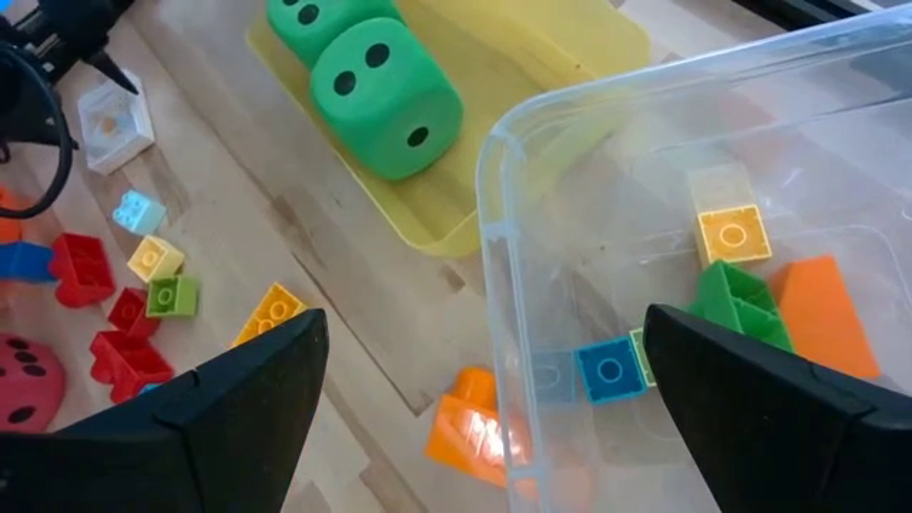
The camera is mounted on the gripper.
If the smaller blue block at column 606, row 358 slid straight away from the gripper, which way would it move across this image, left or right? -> right
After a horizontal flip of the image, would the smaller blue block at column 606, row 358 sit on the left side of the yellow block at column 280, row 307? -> yes
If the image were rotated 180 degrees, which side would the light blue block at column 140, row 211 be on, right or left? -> right
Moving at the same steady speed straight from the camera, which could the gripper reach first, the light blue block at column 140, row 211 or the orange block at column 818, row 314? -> the orange block
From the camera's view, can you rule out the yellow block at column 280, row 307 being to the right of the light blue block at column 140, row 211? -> no
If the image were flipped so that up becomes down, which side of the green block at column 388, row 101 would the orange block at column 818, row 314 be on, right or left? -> right
